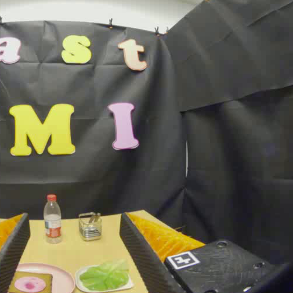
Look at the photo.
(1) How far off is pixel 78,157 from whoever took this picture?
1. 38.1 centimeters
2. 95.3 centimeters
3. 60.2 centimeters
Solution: 2
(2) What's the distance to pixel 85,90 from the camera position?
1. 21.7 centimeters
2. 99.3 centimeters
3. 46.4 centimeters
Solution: 2
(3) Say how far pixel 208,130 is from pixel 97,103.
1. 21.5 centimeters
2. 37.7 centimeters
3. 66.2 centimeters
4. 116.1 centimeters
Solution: 3
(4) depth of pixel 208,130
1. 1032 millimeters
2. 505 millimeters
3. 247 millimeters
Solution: 1
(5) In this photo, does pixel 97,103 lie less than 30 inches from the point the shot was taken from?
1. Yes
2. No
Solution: 2
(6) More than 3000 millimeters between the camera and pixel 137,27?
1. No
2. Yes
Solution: 1
